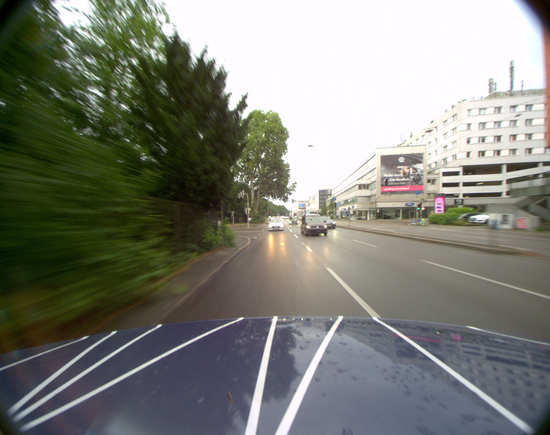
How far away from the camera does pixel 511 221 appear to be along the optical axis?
17.7 metres

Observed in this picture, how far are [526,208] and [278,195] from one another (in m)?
43.1

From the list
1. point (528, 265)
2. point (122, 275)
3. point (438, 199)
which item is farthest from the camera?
point (438, 199)

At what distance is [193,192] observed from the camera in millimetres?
6529

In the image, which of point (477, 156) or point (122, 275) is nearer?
point (122, 275)

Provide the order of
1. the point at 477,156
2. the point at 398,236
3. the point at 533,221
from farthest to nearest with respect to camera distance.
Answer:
the point at 477,156 > the point at 533,221 > the point at 398,236

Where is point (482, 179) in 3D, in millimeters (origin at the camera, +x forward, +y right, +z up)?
(46187, 49453, 9605)

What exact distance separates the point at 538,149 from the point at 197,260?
247 feet

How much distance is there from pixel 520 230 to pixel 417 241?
48.6 ft

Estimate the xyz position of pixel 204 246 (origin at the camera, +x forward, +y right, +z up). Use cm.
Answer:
(801, -299, -112)

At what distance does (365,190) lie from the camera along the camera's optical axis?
182 ft

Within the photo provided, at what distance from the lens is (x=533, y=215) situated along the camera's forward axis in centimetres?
1788

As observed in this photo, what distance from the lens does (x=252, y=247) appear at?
37.6 ft

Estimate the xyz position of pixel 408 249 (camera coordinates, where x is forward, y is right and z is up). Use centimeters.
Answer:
(917, 628, -139)

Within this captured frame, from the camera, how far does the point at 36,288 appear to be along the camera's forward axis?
87.4 inches

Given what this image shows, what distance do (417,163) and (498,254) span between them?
52.0 metres

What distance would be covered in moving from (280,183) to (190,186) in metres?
41.1

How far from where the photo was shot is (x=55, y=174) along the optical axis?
10.8ft

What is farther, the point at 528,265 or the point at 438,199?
the point at 438,199

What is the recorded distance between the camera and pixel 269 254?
9039mm

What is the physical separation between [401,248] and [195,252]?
9.11 metres

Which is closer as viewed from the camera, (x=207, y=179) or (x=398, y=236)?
(x=207, y=179)

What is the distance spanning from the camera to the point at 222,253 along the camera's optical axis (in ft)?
28.7
